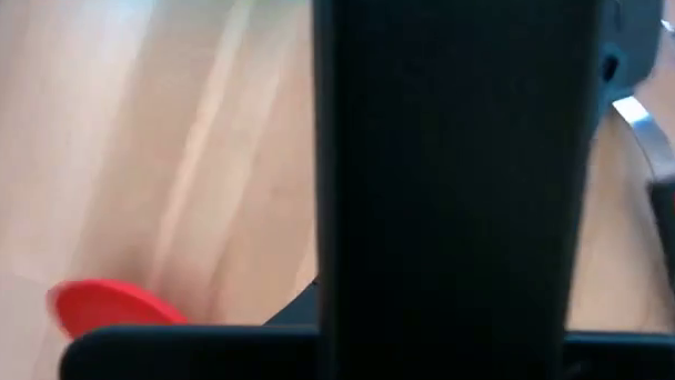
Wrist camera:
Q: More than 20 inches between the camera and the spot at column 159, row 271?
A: No
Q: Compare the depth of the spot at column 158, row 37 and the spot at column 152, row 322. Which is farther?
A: The spot at column 158, row 37
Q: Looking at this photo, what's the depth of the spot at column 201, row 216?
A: 9.2 inches
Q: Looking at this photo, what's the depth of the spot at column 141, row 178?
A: 9.1 inches
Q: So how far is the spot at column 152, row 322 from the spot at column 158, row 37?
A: 7.0 inches
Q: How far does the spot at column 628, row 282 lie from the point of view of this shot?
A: 9.7 inches
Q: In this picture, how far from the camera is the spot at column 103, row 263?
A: 9.0 inches
